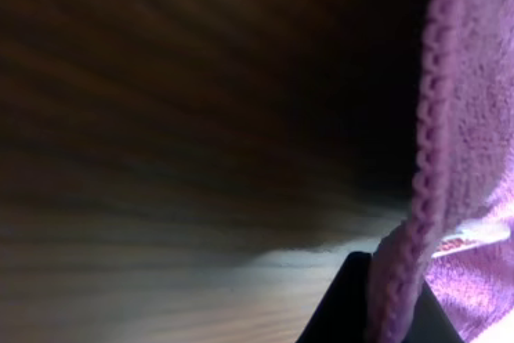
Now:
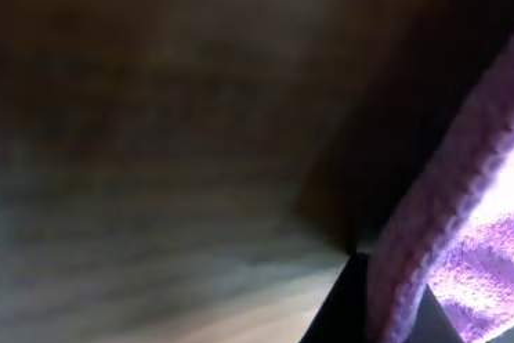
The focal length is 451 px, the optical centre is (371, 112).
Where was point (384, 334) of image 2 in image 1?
on the gripper
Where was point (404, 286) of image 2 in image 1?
on the gripper
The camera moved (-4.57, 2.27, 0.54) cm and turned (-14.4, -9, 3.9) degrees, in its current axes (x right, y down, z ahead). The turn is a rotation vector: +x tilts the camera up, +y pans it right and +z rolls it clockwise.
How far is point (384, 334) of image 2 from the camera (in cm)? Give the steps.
Match in image 1: it moves with the camera, so can't triangulate
Depth ~ 6.6 cm
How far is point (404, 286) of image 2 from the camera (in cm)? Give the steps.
Match in image 1: it moves with the camera, so can't triangulate
Depth ~ 7.2 cm
